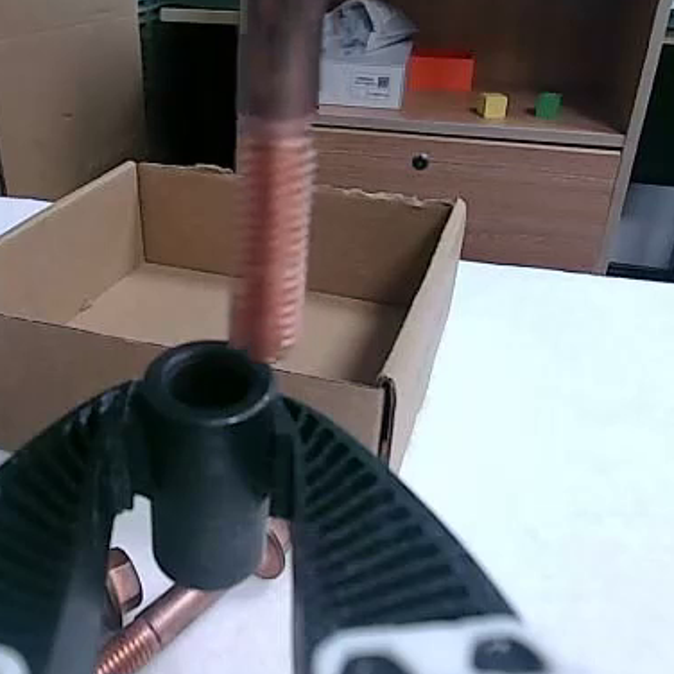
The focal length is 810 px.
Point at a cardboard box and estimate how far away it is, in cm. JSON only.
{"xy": [364, 77], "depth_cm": 120.1}
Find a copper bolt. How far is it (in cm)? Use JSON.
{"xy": [176, 606], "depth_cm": 19.6}
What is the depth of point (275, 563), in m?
0.22
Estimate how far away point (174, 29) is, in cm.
178.3
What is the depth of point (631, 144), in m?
1.09
